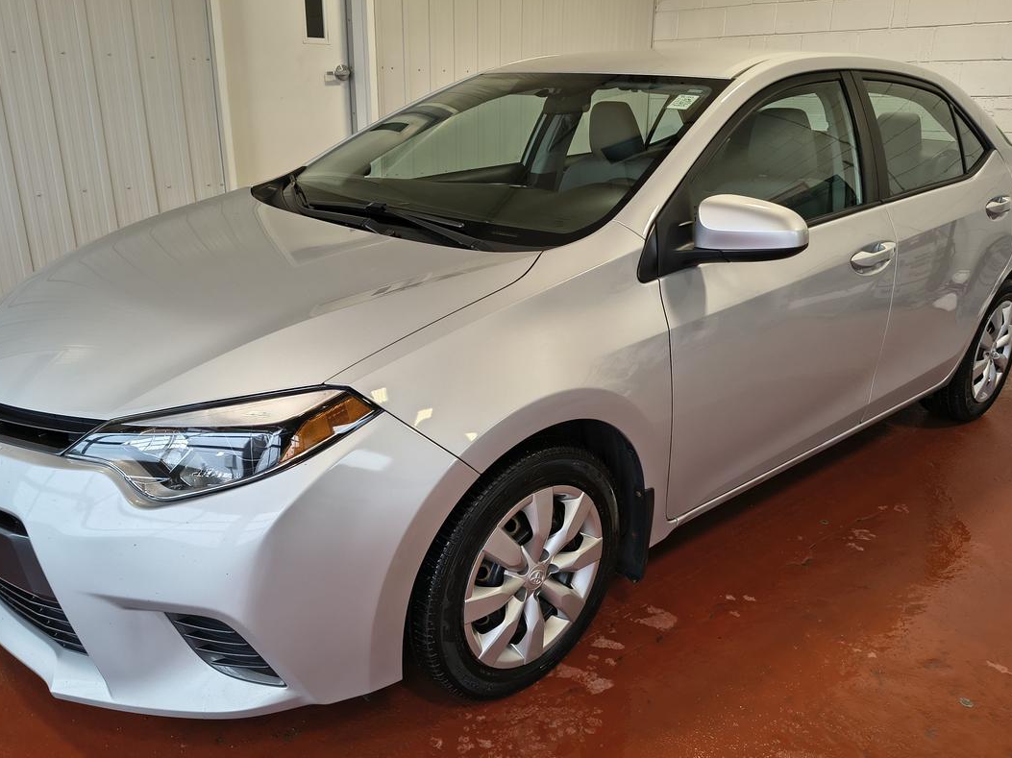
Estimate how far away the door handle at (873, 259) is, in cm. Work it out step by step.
Opposite edges: (852, 268), (895, 244)
Actual span ≈ 15.0 cm
Apparent span = √((895 − 852)² + (268 − 244)²) = 49 px
Focal length ≈ 850 px
Distance = focal length × actual span ÷ apparent span = 850 × 15.0 ÷ 49 = 260.2 cm
